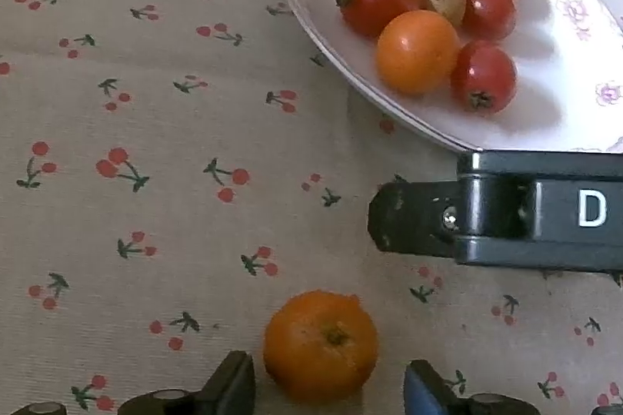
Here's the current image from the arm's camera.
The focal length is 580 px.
If the centre marker had to be moved to sit on the cloth at pixel (49, 149), should the marker go left or right?
left
If a hook dragged the white floral plate at pixel (579, 97) horizontally until it reached the nearer side edge of the picture, would it move right or left?
right
To push the cloth at pixel (49, 149) off the farther of the photo's left and right edges, which side of it do I poke, right or left?
left
